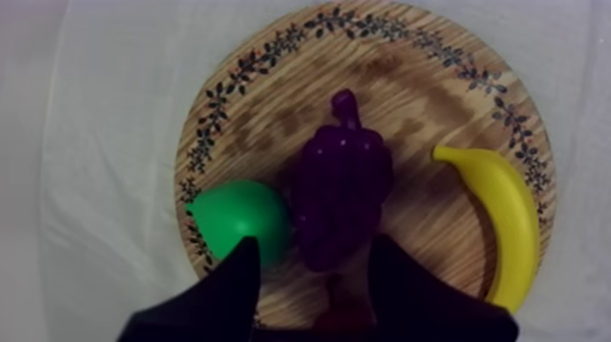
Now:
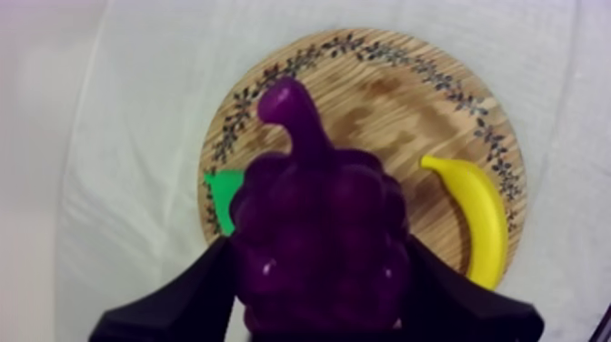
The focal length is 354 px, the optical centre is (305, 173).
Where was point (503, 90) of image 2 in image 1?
[520, 62]
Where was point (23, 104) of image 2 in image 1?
out of view
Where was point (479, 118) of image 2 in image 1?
[497, 97]
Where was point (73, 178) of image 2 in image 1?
[48, 201]
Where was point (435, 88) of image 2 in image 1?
[444, 65]
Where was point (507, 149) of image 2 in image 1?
[532, 132]
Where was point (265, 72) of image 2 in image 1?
[240, 62]
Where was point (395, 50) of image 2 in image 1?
[392, 23]
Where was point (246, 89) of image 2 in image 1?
[220, 84]
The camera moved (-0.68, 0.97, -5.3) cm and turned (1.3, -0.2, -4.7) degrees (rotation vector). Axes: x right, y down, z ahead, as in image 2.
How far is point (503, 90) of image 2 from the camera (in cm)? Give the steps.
In image 1: (520, 62)
Lens distortion: too large to triangulate
Depth by eye ~ 28.5 cm
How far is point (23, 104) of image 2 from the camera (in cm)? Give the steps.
In image 1: out of view, so can't triangulate
Depth by eye ~ 44.8 cm
